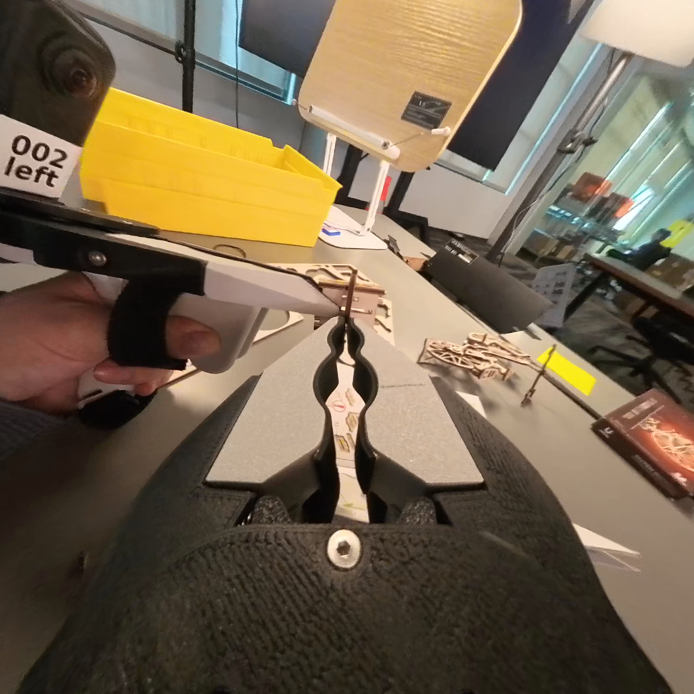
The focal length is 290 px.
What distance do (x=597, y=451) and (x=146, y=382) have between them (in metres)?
0.427

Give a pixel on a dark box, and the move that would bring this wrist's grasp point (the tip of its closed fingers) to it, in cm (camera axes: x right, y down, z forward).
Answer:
(653, 443), offset (35.2, 12.4, 18.0)

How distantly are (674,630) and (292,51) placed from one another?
167.1 centimetres

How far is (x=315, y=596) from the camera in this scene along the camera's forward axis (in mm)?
45

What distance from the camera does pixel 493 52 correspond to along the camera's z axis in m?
0.389

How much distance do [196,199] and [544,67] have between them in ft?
7.561

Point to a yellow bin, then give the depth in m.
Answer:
[202,188], 0.343 m

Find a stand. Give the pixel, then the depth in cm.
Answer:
(405, 75), 45.3 cm

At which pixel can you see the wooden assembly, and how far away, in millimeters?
(360, 296), 150 millimeters

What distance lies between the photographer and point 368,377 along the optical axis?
0.099m

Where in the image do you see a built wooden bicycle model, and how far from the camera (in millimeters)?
[473,356], 334 millimeters

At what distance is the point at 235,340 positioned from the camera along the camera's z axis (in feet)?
0.479

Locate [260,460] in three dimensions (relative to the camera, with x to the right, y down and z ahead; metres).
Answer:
(-0.021, 0.027, 0.069)

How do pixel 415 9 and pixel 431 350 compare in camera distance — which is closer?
pixel 431 350

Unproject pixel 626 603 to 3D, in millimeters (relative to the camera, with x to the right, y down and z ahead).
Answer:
(189, 174, 197)

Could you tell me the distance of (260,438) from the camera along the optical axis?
2.95 inches

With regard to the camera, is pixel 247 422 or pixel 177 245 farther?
pixel 177 245

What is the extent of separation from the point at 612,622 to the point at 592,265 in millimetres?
2480

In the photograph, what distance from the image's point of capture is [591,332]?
10.138 feet

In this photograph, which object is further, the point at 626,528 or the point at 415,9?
the point at 415,9

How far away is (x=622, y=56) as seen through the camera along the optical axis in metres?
0.506

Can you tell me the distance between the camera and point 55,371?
0.133 m
